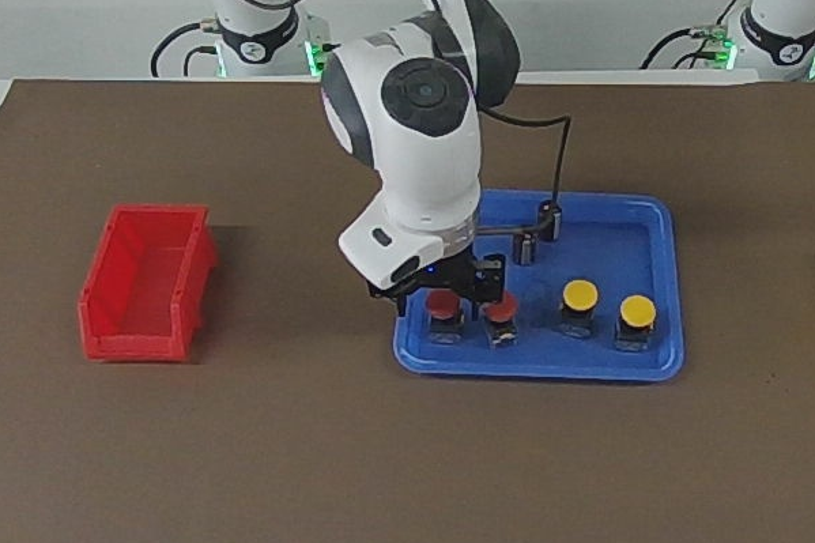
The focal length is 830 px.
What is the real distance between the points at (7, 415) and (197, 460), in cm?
22.7
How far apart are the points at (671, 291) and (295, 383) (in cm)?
45.5
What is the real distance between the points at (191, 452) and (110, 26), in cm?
135.7
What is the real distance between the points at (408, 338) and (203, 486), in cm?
26.7
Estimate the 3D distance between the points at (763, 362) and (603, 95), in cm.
47.0
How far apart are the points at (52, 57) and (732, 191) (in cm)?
164.6
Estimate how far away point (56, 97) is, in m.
1.209
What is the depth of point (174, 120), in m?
1.187
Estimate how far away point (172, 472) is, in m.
0.893
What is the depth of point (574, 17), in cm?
193.9
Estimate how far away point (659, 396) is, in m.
0.957
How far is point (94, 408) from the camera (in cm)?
93.2
